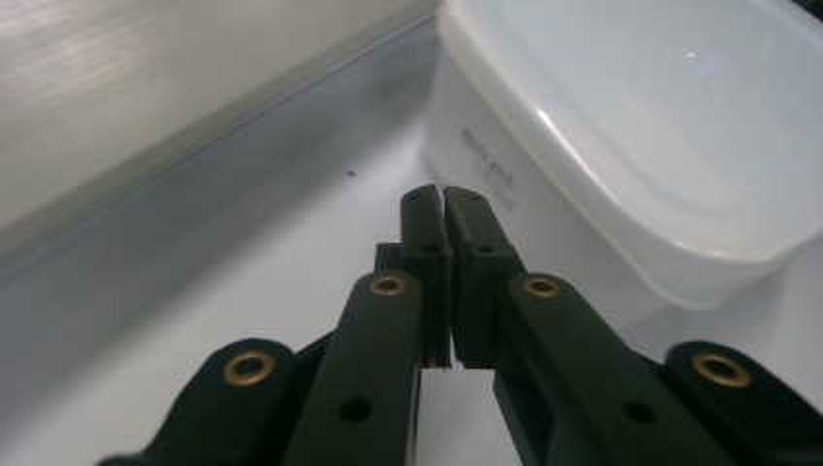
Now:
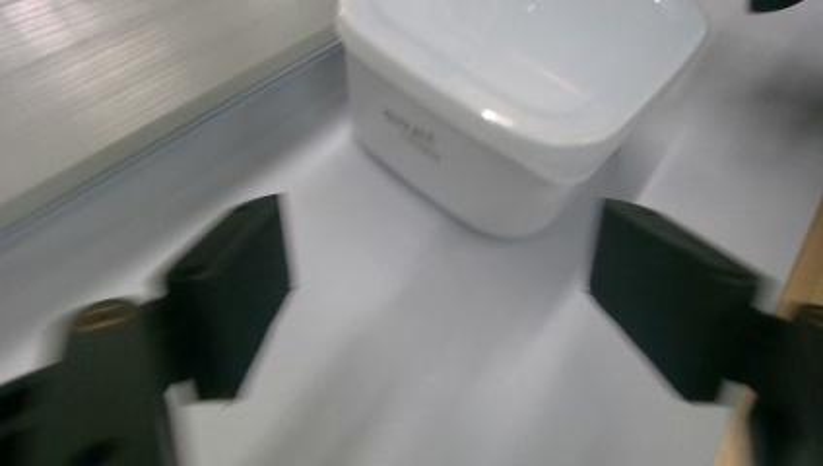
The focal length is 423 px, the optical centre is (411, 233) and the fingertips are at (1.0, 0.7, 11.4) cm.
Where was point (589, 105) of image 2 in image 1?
[728, 209]
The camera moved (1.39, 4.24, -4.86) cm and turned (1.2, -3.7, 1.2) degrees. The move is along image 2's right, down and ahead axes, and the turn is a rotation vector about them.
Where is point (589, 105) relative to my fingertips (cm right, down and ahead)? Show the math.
Same point in image 1: (728, 209)
Lens distortion: small
Without the rotation = (728, 209) rotated by (-1.2, 3.7, -1.2) degrees = (772, 210)
Disparity in x = 772 - 589 = 183 px
Pixels from centre = 772 - 411 = 361 px
Depth = (focal length * move right - pixels from centre * move ahead) / disparity = (423 * 1.39 - 361 * (-4.86)) / 183 = (587.97 - (-1754.46)) / 183 = 2342.43 / 183 = 12.8 cm
Right of the camera = (x - centre x) * depth / focal length = (589 - 411) * 12.8 / 423 = 5.4 cm
Down from the camera = (y - centre y) * depth / focal length = (105 - 233) * 12.8 / 423 = -3.9 cm
From the fingertips = (right, down, depth) - fingertips = (5.4, -3.9, 12.8) - (1.0, 0.7, 11.4) = (4.4, -4.6, 1.4) cm
Between the fingers? no
